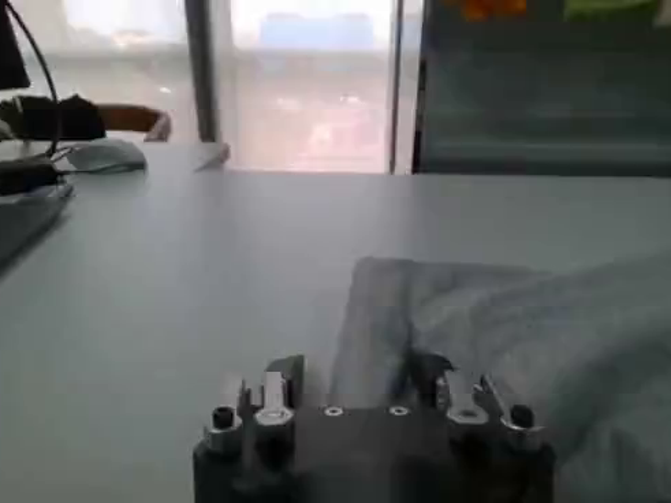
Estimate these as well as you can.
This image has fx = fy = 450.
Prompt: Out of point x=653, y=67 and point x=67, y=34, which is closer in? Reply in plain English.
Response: Out of point x=653, y=67 and point x=67, y=34, closest to the camera is point x=653, y=67.

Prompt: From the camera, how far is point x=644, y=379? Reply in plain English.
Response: Along the camera's viewing axis, point x=644, y=379 is 8.4 inches out.

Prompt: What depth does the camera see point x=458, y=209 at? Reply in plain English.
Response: The z-distance from the camera to point x=458, y=209 is 18.8 inches.

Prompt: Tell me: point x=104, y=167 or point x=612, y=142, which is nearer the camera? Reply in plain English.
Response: Depth-wise, of point x=104, y=167 and point x=612, y=142, the nearer is point x=104, y=167.

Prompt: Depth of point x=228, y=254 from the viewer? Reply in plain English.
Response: Point x=228, y=254 is at a depth of 14.6 inches.

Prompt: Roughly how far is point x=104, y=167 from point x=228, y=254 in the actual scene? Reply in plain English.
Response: distance from point x=104, y=167 to point x=228, y=254 is roughly 13.6 inches

